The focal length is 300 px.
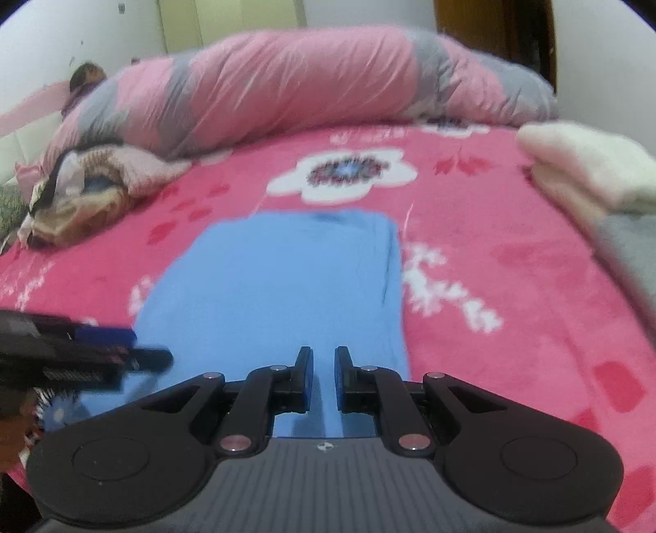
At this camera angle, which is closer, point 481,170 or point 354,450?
point 354,450

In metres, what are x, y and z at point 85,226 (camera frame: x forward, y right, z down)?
(0.484, -0.501, -0.116)

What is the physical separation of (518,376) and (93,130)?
3.098ft

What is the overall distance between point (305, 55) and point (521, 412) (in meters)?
0.751

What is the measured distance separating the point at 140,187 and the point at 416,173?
52.2cm

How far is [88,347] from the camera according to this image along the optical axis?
137 mm

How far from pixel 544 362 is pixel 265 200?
0.415 meters

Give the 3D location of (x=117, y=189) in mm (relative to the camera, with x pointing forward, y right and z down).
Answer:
(508, -432, -193)

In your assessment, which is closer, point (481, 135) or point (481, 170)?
point (481, 170)

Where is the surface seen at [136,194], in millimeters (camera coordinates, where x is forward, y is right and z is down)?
(521, -387, -179)

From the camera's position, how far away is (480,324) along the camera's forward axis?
0.660 feet

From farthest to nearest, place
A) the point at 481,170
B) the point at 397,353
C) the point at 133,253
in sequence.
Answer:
the point at 481,170
the point at 133,253
the point at 397,353

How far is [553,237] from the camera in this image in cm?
28.3

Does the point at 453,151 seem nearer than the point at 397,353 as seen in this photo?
No

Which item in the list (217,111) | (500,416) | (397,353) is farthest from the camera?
(217,111)

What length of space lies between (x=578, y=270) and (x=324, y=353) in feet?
0.865

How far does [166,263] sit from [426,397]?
1.158 ft

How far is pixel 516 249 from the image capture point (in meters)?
0.272

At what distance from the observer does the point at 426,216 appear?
1.131 feet

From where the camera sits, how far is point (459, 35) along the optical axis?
1486 mm

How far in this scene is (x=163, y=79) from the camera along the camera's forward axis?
1.861 feet

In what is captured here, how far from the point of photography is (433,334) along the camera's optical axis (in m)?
0.201

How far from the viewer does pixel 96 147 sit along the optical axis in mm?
479
